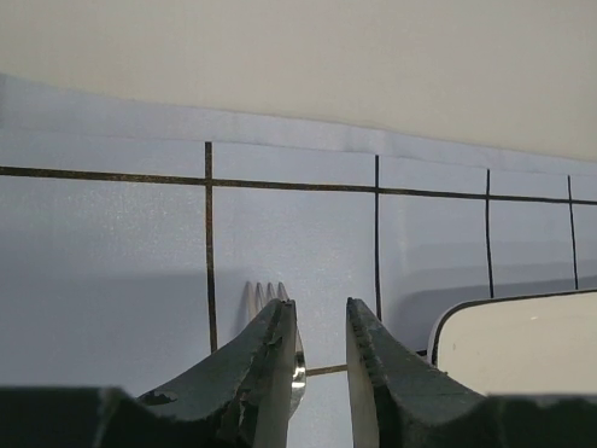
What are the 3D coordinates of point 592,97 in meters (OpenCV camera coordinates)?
(0.214, -0.092, 0.339)

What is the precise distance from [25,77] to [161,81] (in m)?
0.046

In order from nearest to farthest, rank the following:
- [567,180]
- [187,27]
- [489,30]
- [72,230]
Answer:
1. [72,230]
2. [187,27]
3. [489,30]
4. [567,180]

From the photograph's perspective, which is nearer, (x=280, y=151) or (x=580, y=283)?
(x=280, y=151)

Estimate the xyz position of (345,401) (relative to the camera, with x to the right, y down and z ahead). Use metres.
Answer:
(0.022, 0.081, 0.211)

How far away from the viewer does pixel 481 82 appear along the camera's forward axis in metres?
0.281

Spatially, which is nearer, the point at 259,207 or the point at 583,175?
the point at 259,207

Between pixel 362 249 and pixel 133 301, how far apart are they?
4.15 inches

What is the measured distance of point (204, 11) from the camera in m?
0.203

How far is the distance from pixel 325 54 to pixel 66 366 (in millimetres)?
172

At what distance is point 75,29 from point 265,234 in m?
0.103

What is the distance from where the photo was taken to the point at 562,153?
0.313 m

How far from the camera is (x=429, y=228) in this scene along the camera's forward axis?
24.7 cm

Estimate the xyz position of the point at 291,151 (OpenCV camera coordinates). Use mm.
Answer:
(-3, -32, 212)

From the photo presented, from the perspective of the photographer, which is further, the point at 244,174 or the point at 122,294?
the point at 244,174

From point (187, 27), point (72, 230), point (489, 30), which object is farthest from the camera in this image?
point (489, 30)

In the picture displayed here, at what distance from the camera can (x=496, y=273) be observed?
268 mm

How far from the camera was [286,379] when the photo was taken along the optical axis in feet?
0.395

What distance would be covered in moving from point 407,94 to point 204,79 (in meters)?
0.109

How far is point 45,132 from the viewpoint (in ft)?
0.545

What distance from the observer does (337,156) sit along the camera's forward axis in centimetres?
22.2

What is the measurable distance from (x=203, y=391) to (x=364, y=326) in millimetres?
49

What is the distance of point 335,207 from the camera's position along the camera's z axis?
220 millimetres
